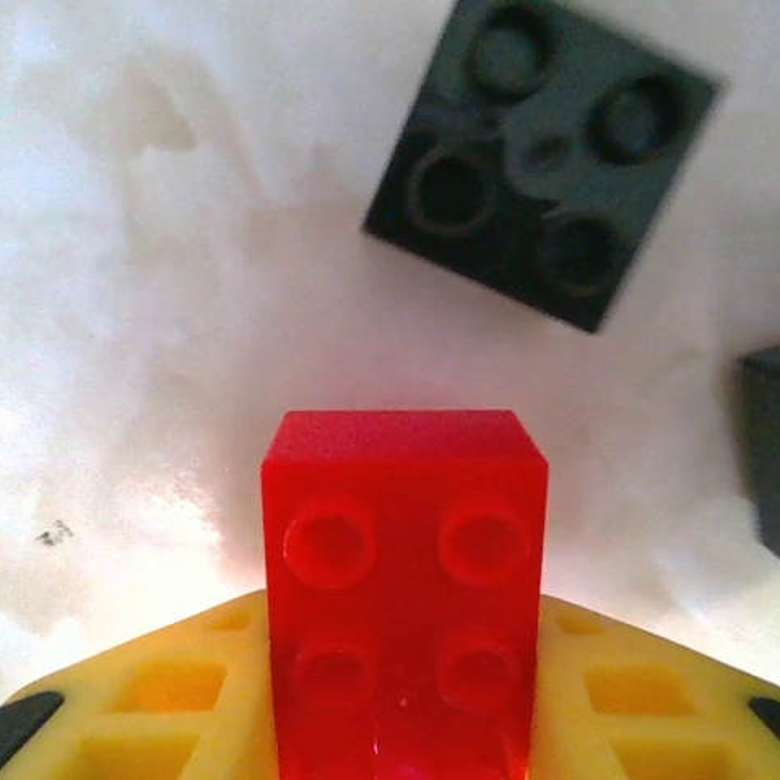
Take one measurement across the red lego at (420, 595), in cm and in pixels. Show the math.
Physical size ~ 3.2 cm
Opposite edges: (268, 595), (538, 595)
Size in the image = 538 - 268 = 270 px
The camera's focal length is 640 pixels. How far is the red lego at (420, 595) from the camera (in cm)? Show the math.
Distance from the camera = focal length * physical size / size in the image = 640 * 3.2 / 270 = 7.6 cm
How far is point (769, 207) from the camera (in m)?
0.093
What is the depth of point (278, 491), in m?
0.072
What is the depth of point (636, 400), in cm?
10.0
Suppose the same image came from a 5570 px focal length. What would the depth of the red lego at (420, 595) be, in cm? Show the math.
Distance from the camera = focal length * physical size / size in the image = 5570 * 3.2 / 270 = 66.0 cm
